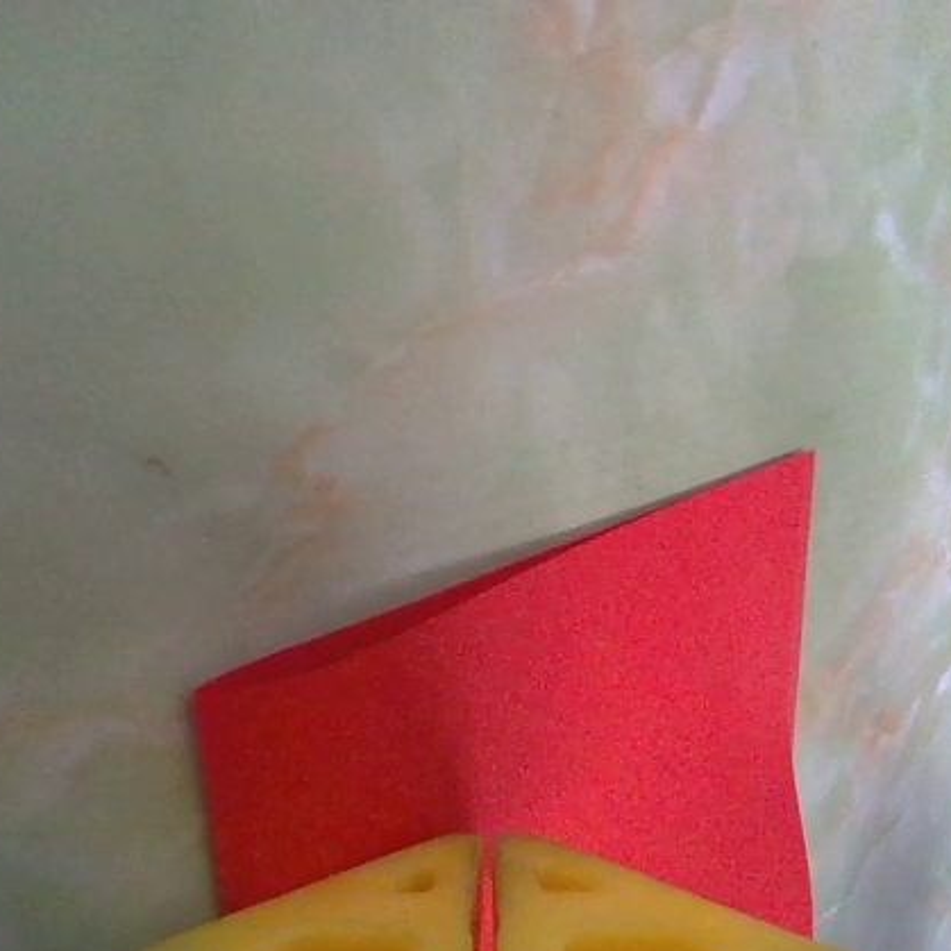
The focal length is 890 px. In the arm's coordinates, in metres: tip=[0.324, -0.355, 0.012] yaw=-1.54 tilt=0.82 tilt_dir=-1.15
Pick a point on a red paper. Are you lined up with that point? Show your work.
Red paper: at (593, 697)
Where the gripper would land, going straight down: (484, 822)
Offset right in the picture ≈ 0.015 m
Offset up in the picture ≈ 0.011 m
Picture right, in the arm's axes = (cos(yaw), sin(yaw)) = (cos(-1.54), sin(-1.54)) = (0.031, -1.000)
Picture up, in the arm's axes = (-sin(yaw), cos(yaw)) = (1.000, 0.031)
Move = offset right × picture right + offset up × picture up = 0.015 × (0.031, -1.000) + 0.011 × (1.000, 0.031) = (0.011, -0.015) m
New position = tip + move = (0.324, -0.355) + (0.011, -0.015) = (0.335, -0.370) m
Length of the move = √(0.011² + (-0.015)²) = 0.019 m
Lined up (within 0.02 m)? 0.019 < 0.02, so yes
